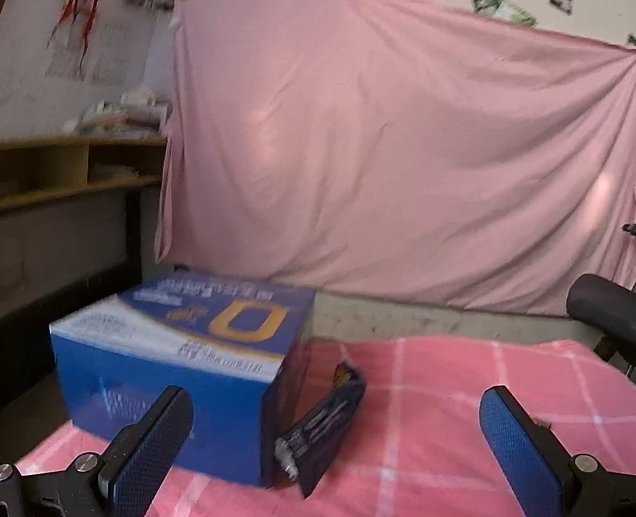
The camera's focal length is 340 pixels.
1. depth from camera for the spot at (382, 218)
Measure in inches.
44.3 inches
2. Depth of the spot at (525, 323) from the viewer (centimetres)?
112.0 centimetres
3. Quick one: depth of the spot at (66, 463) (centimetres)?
13.2 centimetres
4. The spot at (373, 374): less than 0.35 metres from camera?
Yes
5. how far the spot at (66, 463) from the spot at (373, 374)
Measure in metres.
0.246 metres
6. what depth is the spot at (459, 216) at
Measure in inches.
41.9 inches
